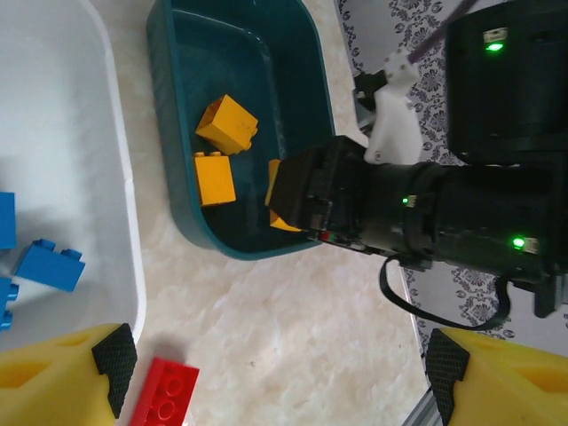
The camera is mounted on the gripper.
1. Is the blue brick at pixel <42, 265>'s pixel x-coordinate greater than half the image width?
no
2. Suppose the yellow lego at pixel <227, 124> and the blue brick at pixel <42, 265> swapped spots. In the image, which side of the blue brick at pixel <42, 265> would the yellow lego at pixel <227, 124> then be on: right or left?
left
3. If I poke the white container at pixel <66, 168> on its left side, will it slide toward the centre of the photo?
yes
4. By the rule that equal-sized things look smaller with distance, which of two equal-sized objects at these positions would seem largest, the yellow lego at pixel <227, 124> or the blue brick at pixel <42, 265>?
the blue brick
